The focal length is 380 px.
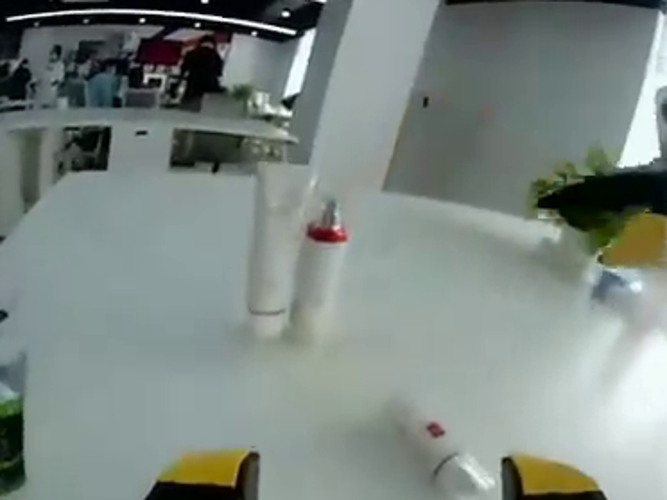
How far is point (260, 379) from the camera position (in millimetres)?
342

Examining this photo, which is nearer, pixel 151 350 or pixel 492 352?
pixel 151 350

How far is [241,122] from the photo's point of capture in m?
2.66

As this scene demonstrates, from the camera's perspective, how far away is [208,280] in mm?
494

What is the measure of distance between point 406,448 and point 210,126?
235.9cm

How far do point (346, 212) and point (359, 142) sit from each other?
1.97 meters

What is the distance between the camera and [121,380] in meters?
0.29

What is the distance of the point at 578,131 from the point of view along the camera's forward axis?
2.12 m

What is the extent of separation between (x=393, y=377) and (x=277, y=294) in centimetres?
15.0

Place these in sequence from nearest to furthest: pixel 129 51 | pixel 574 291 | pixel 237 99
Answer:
pixel 574 291, pixel 237 99, pixel 129 51

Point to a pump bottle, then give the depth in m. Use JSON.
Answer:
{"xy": [320, 271], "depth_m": 0.383}

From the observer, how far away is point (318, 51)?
266.6cm

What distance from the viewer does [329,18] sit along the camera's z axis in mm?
2558

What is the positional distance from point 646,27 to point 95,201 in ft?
10.04

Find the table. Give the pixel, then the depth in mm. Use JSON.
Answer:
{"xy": [133, 339], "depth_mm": 348}

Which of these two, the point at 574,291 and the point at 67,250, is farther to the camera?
the point at 574,291

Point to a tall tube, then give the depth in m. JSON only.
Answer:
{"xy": [271, 253], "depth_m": 0.363}

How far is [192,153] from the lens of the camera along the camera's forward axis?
9.772ft

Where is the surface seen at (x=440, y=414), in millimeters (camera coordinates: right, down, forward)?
(102, 161, 335)

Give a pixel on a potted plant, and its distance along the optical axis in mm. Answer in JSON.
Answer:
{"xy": [597, 158], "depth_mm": 894}

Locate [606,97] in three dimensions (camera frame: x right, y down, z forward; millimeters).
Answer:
(1778, -1094, 1914)
